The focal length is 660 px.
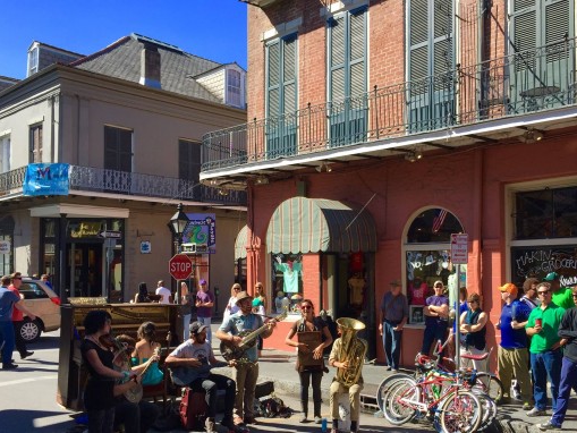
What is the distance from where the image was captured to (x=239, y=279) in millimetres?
26858

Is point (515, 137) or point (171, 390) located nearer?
point (171, 390)

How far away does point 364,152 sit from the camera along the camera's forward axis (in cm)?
1229

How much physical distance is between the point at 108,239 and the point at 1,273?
18.7 ft

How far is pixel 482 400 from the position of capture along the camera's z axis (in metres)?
7.97

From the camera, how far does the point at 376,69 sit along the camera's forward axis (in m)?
13.5

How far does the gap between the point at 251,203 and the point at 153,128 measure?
11391 millimetres

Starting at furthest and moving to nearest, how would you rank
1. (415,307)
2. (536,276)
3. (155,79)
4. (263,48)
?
(155,79), (263,48), (415,307), (536,276)

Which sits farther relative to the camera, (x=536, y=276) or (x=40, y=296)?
(x=40, y=296)

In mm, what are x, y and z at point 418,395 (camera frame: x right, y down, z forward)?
(1727, 2366, 8661)

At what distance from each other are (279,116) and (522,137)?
6353 millimetres

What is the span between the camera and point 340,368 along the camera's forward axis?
8.18m

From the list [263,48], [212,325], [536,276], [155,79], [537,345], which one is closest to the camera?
[537,345]

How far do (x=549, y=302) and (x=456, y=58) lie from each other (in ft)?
17.0

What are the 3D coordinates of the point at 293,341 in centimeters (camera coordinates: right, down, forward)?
(6, 173, 910)

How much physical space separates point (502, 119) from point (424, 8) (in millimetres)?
3699

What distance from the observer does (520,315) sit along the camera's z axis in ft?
30.8

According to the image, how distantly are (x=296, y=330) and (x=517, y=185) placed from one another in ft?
15.9

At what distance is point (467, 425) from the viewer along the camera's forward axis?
7.95 metres

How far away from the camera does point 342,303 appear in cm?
1451

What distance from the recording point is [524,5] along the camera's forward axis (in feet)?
36.1

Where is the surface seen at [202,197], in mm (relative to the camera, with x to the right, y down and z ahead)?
(-3495, -760, 26883)

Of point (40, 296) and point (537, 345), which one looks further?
point (40, 296)
